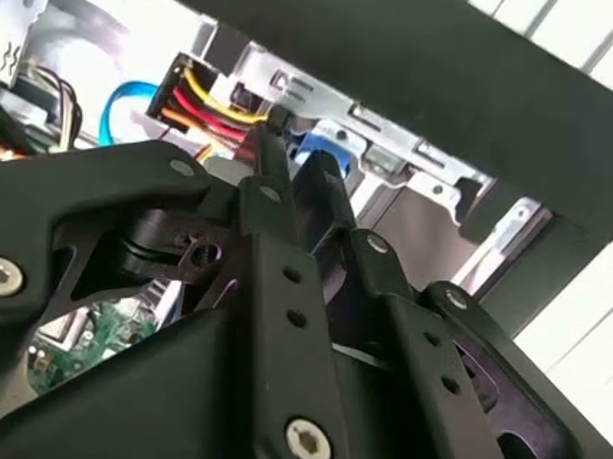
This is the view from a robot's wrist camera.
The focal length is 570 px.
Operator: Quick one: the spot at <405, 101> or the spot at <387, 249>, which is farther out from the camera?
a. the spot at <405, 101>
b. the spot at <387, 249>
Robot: a
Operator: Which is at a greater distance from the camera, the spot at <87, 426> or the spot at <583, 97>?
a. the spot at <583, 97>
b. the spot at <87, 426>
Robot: a
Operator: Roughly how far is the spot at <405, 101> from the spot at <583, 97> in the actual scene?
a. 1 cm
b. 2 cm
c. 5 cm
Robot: c
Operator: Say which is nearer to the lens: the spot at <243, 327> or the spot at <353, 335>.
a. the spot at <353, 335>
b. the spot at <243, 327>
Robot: b
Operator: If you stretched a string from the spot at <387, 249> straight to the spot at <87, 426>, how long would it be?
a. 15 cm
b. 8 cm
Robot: b
